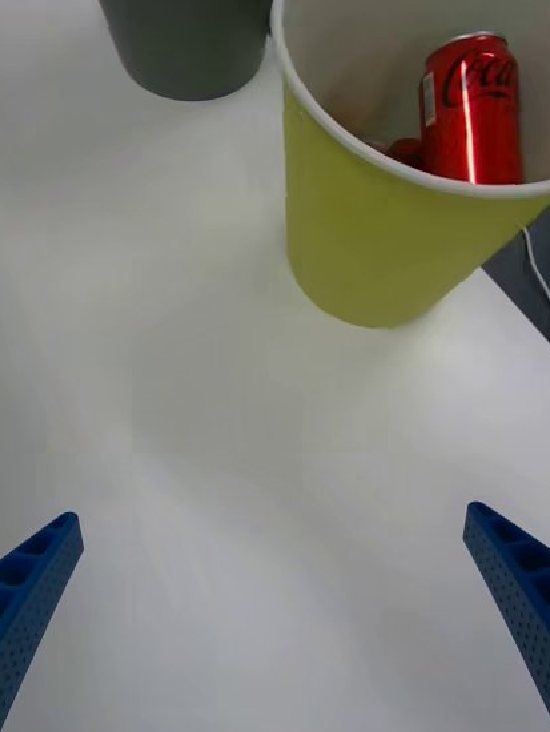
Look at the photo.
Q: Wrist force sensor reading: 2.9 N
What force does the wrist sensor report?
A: The wrist sensor reports a force of 2.9 N.
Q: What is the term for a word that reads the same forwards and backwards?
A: A palindrome
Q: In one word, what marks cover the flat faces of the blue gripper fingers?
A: Dots
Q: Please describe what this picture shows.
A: A yellow-green container with a red Coca-Cola can inside it stands on a white surface beside a dark gray container, with the two blue fingers of a gripper visible at the lower edges.
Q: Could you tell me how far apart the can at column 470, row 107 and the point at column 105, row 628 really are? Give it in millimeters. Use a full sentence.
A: The distance of the can at column 470, row 107 from the point at column 105, row 628 is about 439 mm.
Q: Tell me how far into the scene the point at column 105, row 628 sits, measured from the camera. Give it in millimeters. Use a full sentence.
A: In this image, the depth of the point at column 105, row 628 is roughly 376 mm.
